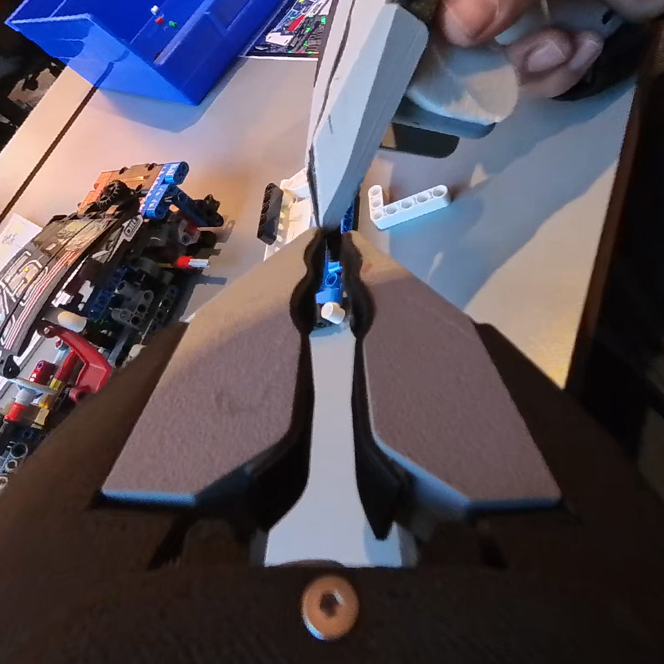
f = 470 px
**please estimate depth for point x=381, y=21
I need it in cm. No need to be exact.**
Roughly 12cm from the viewpoint.

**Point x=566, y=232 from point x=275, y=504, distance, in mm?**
About 162mm, straight-line.

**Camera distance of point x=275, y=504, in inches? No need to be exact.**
3in.

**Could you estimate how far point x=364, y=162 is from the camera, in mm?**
Estimated at 136mm.

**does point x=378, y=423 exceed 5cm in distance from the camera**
Yes.

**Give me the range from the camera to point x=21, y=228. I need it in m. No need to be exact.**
Its depth is about 0.45m.

